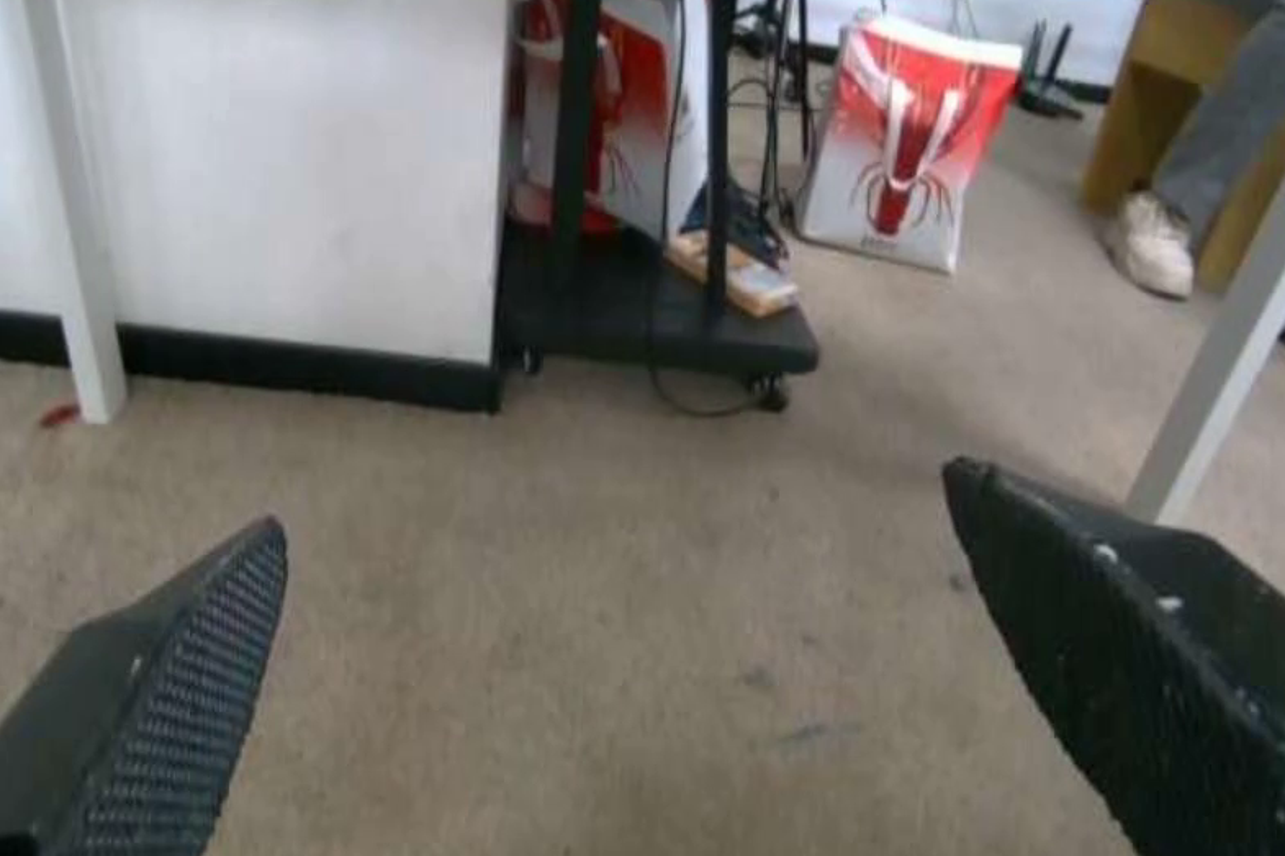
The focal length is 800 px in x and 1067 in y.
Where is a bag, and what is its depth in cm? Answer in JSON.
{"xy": [922, 95], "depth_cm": 136.6}
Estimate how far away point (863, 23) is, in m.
1.387
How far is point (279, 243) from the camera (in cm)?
88.8
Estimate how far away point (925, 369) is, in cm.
119.8
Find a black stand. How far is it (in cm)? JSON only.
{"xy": [606, 300], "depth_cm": 104.5}
